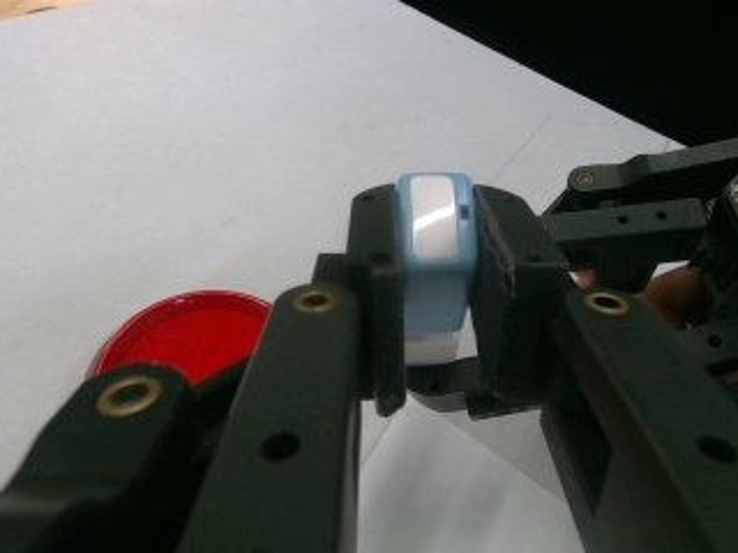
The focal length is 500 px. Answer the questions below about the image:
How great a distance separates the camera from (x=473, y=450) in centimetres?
19.6

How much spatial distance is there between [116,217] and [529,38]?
0.534 meters

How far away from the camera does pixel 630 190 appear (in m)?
0.139

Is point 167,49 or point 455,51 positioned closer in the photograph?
point 167,49

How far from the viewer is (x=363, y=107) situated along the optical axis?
0.347 metres

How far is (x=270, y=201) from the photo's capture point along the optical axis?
26.5 cm

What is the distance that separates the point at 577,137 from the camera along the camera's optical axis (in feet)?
1.262

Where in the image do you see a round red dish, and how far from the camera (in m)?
(183, 335), 0.188 m

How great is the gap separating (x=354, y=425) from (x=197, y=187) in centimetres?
22.6

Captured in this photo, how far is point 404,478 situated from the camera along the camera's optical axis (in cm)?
18.3

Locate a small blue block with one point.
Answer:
(434, 226)

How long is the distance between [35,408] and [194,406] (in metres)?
0.140

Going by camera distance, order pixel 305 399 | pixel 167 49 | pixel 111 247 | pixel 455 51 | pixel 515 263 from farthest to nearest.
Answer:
pixel 455 51
pixel 167 49
pixel 111 247
pixel 515 263
pixel 305 399

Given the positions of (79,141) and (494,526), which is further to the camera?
(79,141)

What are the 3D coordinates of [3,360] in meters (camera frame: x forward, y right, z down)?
(0.182, -0.128, 0.030)

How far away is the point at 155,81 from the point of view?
1.025 ft

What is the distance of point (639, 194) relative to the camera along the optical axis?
5.51 inches

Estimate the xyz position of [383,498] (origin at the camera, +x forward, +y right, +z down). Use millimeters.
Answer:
(177, 6, 79)

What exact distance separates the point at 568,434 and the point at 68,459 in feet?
0.227
